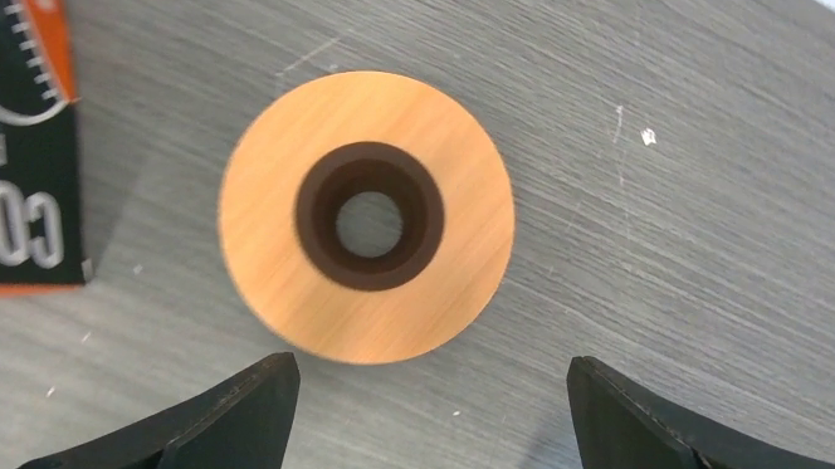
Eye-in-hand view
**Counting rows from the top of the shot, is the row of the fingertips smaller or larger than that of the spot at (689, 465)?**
smaller

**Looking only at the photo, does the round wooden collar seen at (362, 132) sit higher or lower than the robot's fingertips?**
higher

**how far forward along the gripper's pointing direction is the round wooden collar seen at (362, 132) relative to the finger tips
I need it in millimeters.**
113 millimeters

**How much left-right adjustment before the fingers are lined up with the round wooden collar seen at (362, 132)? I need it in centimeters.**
2.8 centimeters left

